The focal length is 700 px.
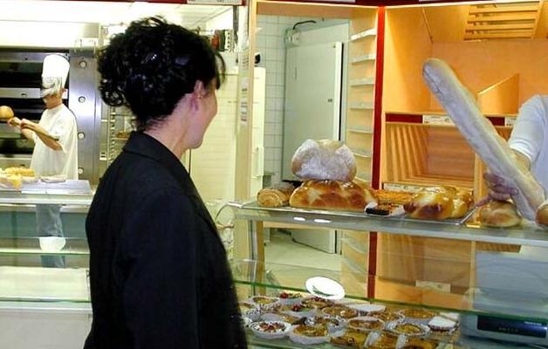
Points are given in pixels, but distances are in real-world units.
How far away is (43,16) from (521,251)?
4.24 m

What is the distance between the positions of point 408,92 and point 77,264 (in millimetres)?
2842

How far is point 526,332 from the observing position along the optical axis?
153 cm

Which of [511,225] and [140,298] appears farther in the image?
[511,225]

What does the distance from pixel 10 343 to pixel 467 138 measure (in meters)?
1.54

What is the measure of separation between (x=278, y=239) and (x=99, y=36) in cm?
347

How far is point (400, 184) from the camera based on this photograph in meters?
4.12

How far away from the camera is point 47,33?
16.3ft

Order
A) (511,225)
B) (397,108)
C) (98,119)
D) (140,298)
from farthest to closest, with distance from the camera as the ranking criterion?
(98,119), (397,108), (511,225), (140,298)

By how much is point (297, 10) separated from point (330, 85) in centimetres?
283

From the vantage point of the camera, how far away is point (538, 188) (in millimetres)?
1557

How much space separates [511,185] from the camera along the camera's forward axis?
5.03 ft

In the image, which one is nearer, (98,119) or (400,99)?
(400,99)

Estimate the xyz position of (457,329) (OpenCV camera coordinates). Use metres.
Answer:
(0.44, 0.37, 1.68)

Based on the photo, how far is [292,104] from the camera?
7.50m

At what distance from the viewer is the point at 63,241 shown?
217cm

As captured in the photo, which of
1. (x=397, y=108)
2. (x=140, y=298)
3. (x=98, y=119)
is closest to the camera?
(x=140, y=298)

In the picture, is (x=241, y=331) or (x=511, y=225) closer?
(x=241, y=331)

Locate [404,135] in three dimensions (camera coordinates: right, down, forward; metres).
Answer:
(0.81, -0.24, 4.36)

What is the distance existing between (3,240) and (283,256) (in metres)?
4.76

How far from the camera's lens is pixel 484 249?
1.61 m

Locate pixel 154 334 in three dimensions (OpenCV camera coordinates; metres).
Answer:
(-0.19, 0.25, 1.11)

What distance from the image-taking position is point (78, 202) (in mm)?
2979
